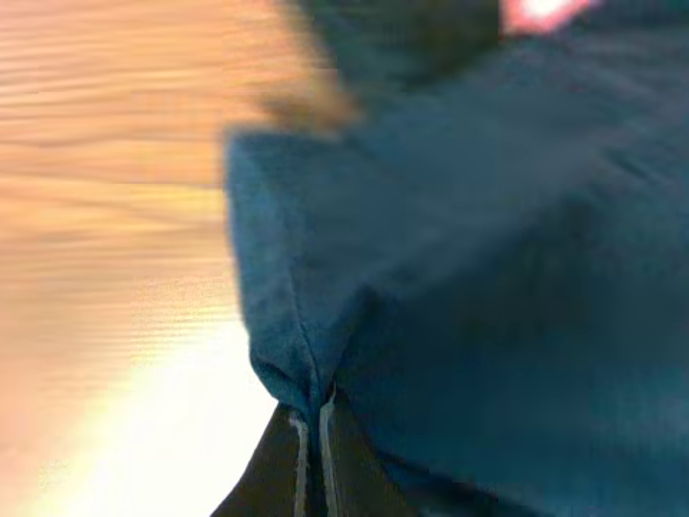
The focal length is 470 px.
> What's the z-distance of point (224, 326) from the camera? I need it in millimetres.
249 mm.
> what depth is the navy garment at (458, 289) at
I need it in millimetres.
237 mm.
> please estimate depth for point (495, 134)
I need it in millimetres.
241 mm.
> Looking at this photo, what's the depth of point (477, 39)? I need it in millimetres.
242 mm.
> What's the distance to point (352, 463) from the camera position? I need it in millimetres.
64 mm.
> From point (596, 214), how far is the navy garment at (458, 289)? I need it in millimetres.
74 mm.
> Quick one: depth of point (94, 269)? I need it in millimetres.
256 mm.
